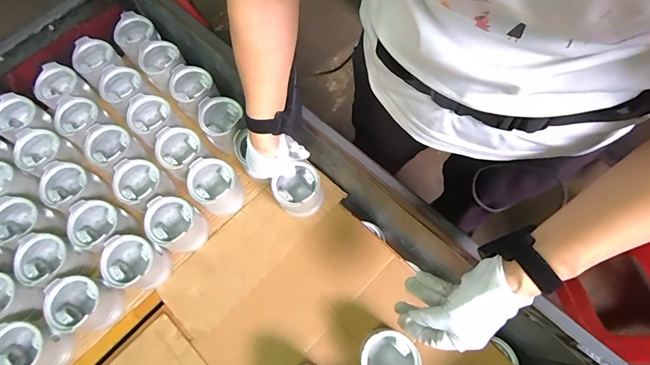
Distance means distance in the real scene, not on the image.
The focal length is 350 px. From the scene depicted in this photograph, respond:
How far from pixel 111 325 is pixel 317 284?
1.194 ft

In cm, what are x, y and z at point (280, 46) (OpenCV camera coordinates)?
(-5.0, -15.3, 39.9)

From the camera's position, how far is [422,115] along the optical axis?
39.3 centimetres

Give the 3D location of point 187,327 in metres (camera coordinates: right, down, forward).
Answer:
(-0.239, 0.253, 0.614)

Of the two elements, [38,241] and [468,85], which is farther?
[38,241]

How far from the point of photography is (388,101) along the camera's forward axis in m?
0.428

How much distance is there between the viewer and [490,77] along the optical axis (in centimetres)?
27.7

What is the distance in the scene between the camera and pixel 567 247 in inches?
12.92

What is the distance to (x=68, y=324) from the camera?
0.555m

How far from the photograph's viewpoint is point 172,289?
63.7 cm

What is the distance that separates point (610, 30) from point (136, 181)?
27.75 inches

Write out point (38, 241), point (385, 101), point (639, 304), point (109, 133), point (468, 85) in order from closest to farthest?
point (468, 85), point (385, 101), point (38, 241), point (109, 133), point (639, 304)

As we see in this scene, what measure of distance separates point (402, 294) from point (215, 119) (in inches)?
19.71

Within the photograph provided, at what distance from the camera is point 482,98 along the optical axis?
309mm

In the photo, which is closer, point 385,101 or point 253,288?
point 385,101

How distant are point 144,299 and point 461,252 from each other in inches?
21.54

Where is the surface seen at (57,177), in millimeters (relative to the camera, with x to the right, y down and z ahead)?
(-488, -8, 645)

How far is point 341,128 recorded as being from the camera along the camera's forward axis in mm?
1346

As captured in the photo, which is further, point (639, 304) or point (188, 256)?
point (639, 304)

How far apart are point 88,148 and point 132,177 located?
0.099m

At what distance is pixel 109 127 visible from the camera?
2.192 feet

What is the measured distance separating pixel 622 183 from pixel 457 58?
19.3 centimetres

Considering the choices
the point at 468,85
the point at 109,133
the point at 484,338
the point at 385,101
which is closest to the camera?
the point at 468,85
